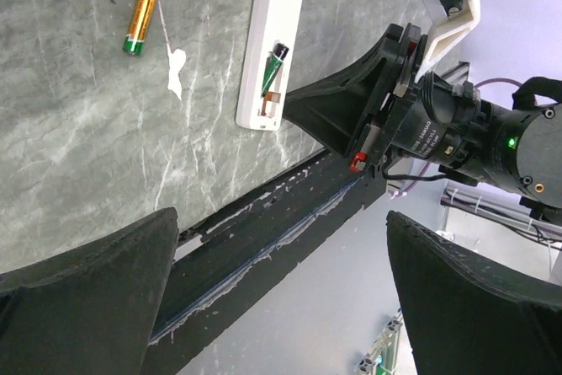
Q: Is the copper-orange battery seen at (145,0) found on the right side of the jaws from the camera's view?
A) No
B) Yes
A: A) No
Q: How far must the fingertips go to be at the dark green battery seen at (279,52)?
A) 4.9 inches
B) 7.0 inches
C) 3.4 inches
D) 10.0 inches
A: B) 7.0 inches
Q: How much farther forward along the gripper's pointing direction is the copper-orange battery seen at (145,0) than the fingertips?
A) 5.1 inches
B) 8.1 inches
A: A) 5.1 inches
